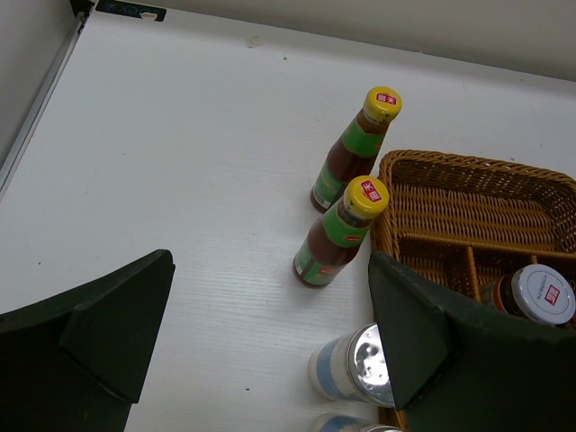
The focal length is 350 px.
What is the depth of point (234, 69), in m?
0.560
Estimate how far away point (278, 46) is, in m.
0.597
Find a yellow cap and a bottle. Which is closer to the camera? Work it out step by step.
Yellow cap: at (382, 103), depth ≈ 31.2 cm
Bottle: at (351, 157), depth ≈ 36.9 cm
Compare the depths: 31.2 < 36.9
Answer: yellow cap
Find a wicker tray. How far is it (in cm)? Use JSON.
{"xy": [466, 220], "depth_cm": 49.1}
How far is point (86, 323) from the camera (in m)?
0.087
